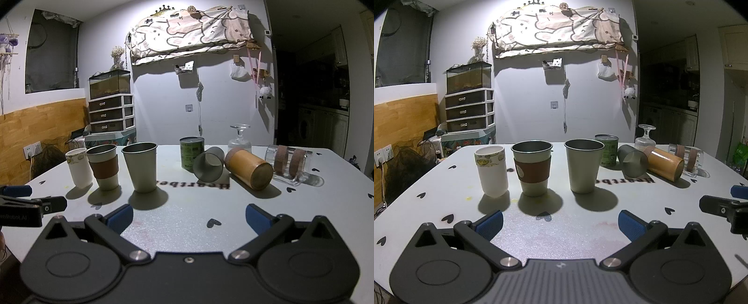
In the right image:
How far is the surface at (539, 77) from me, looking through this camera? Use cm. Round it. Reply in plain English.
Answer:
The distance between the lens and the surface at (539, 77) is 111 cm.
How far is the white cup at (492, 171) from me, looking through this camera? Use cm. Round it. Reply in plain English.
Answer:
The distance between the lens and the white cup at (492, 171) is 32 cm.
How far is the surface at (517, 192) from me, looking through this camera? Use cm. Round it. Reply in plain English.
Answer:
The distance between the lens and the surface at (517, 192) is 37 cm.
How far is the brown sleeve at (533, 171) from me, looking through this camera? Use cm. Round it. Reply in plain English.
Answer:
The distance between the lens and the brown sleeve at (533, 171) is 32 cm.
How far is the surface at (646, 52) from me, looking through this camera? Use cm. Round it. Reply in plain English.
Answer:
The distance between the lens and the surface at (646, 52) is 247 cm.
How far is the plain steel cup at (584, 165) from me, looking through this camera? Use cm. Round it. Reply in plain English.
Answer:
The distance between the lens and the plain steel cup at (584, 165) is 33 cm.
